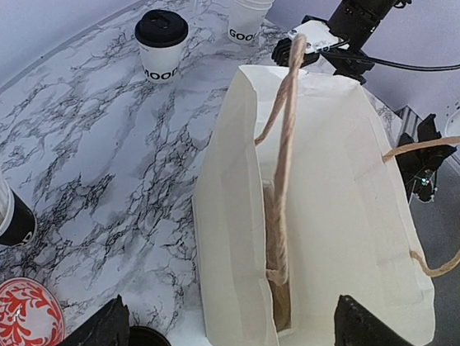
Question: If I wanted my jaws lined up with the lid at (x=161, y=29), how far would I slide sideways (centimetres)? Reply in plain English.
Answer: 10.8 centimeters to the left, more or less.

Question: vertical gripper-frame offset to the lid at (x=161, y=29) (centimetres)? Reply in plain English.
Answer: 12.6 centimeters up in the tool frame.

Question: i need the depth for the lid at (x=161, y=29)
(Unit: centimetres) Reply in plain English.
Answer: It's 39.8 centimeters away.

